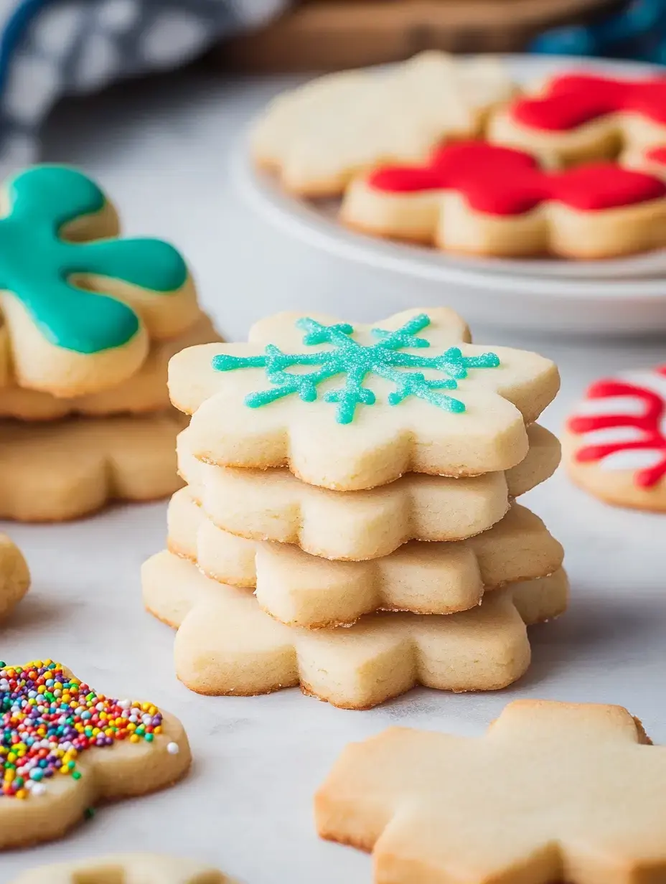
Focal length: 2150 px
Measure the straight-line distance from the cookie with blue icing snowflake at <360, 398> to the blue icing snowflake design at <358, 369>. ~1.2 centimetres
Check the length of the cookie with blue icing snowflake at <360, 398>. ~7.2 centimetres
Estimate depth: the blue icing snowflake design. ~41.6 centimetres
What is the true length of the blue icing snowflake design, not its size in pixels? ~5.6 centimetres
